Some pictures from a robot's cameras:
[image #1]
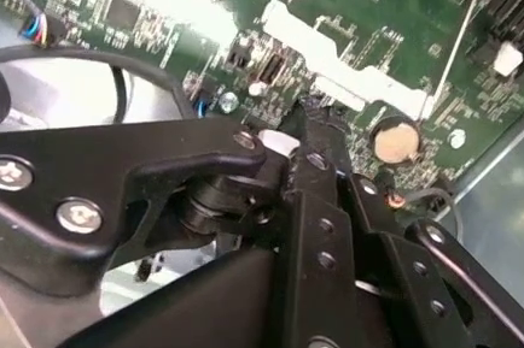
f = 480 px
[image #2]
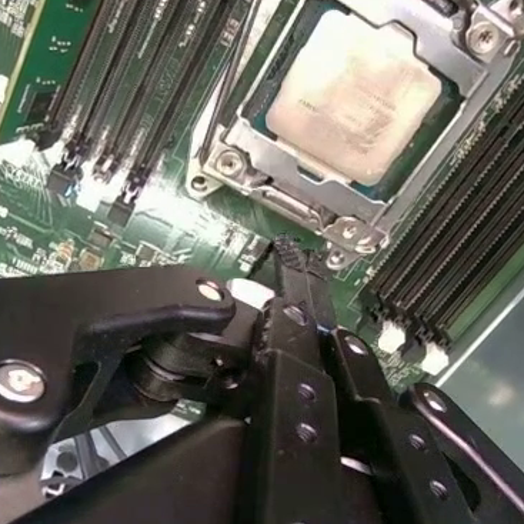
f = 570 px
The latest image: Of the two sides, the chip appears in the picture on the right.
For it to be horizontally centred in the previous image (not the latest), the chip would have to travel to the right.
